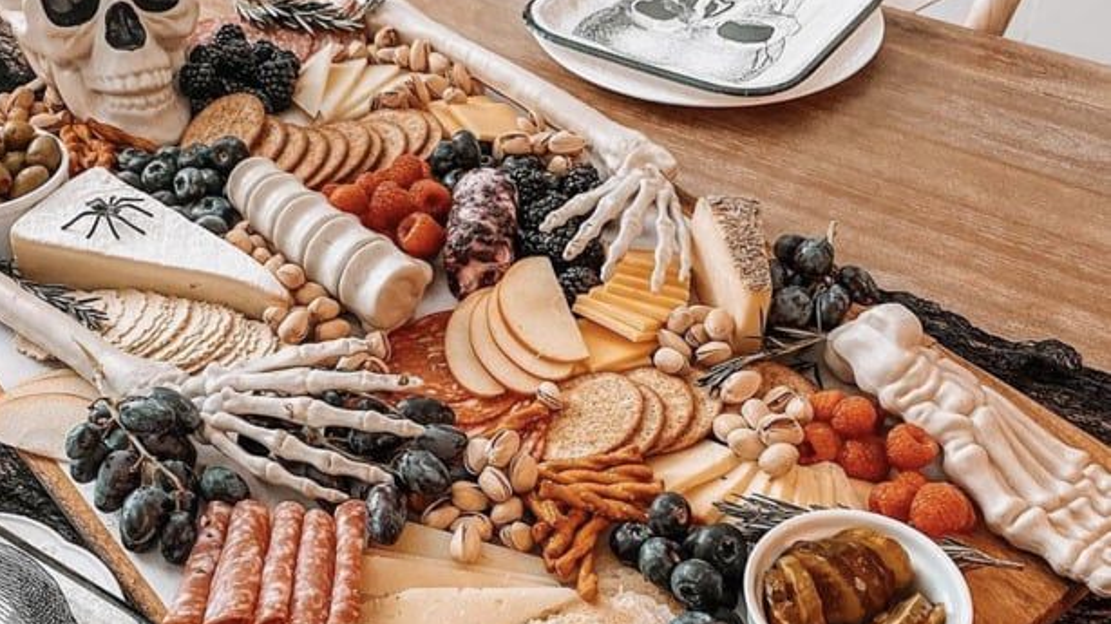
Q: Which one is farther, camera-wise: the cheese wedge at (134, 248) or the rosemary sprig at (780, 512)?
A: The cheese wedge
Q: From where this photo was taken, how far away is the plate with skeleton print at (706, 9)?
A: 124.3 cm
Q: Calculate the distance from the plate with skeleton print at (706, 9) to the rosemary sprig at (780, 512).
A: 46.1 cm
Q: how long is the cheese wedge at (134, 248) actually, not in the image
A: 15.5 cm
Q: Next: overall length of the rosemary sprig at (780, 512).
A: 14.7 cm
